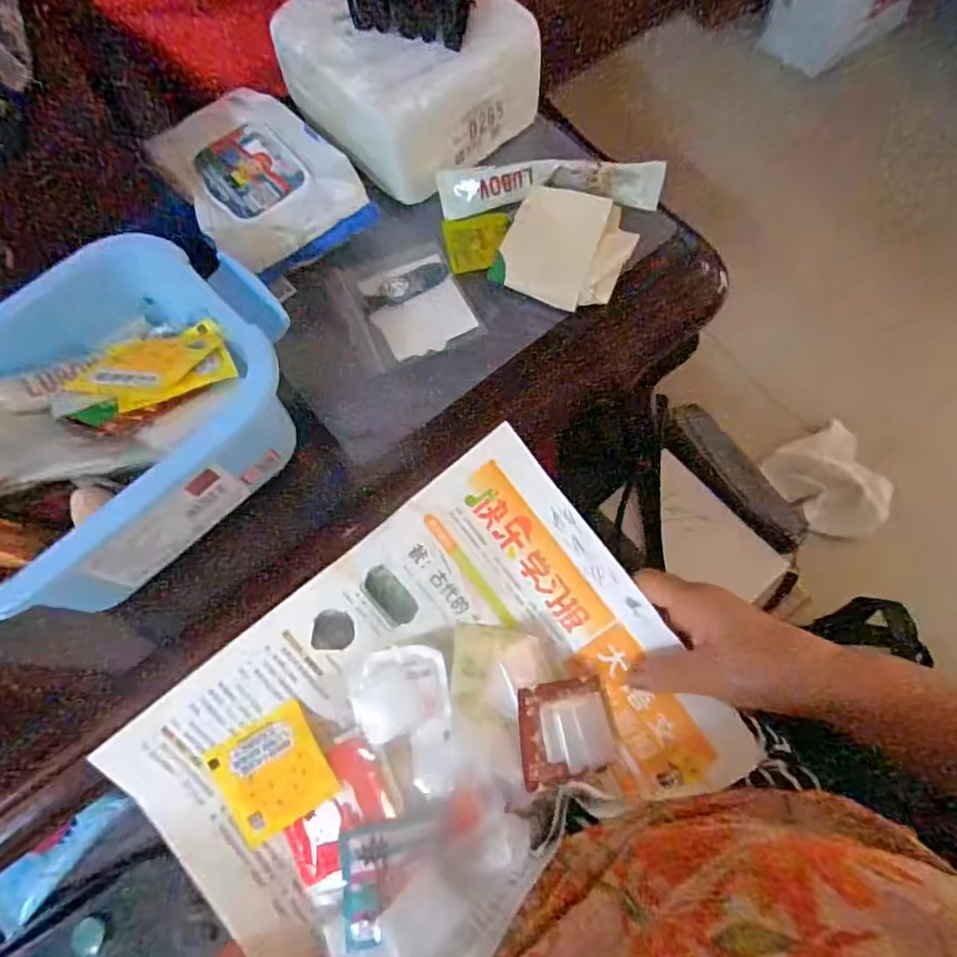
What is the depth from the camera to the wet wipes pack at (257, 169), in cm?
43.9
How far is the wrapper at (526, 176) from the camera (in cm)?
44.3
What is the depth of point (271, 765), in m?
0.375
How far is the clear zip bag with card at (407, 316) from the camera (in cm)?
42.6
